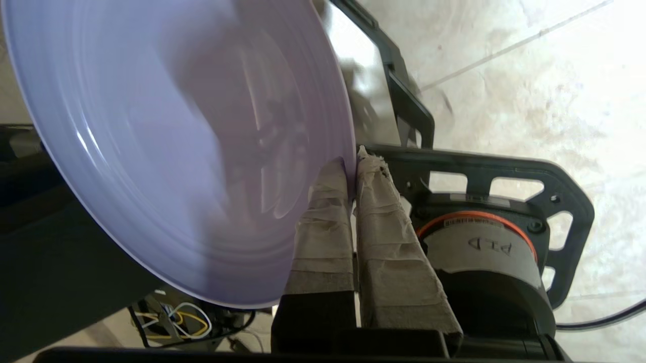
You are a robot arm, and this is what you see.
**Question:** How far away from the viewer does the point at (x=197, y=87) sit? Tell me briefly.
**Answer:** Roughly 0.182 m from the viewpoint.

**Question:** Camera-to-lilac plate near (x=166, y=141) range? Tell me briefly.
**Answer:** Estimated at 0.198 m.

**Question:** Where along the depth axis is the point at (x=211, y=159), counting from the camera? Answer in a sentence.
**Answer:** I'd say 0.200 m.

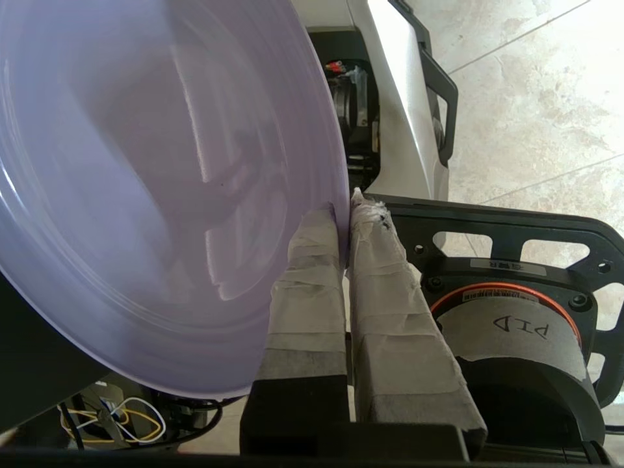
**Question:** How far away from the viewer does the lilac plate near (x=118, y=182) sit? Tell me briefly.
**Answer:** Roughly 0.208 m from the viewpoint.

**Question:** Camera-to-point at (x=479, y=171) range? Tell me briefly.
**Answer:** Estimated at 1.001 m.

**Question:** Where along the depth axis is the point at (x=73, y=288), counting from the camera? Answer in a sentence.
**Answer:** I'd say 0.209 m.

